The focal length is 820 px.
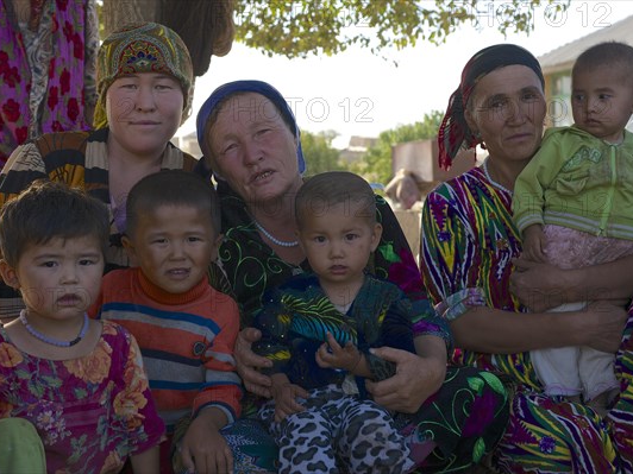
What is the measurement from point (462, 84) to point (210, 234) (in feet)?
4.42

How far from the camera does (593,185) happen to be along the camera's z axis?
10.7 ft

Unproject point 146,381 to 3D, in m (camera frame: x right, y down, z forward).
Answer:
(-0.55, 0.47, 2.66)

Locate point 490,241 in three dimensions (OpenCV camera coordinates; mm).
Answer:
(723, 20, 3393)

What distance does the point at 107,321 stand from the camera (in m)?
2.75

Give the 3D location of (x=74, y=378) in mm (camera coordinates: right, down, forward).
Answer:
(-743, 434, 2526)

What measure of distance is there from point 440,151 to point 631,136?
84 cm

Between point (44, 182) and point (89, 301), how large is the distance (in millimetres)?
635

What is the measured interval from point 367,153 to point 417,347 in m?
29.9

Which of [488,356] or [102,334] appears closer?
[102,334]

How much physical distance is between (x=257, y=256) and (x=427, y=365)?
0.82m

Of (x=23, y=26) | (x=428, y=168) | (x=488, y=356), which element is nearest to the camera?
(x=488, y=356)

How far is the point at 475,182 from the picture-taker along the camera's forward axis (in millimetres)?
3480

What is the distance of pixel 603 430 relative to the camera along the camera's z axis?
2965 mm

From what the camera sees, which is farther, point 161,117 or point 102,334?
point 161,117

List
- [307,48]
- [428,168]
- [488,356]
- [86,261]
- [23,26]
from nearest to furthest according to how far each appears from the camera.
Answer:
[86,261] < [488,356] < [23,26] < [307,48] < [428,168]

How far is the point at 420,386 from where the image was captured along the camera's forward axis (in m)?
2.79

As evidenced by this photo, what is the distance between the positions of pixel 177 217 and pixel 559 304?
59.9 inches

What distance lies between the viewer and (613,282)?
318cm

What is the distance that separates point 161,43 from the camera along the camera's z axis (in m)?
3.39

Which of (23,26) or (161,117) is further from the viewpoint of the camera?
(23,26)

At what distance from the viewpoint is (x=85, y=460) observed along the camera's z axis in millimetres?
2531

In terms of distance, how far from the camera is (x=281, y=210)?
3.35 m
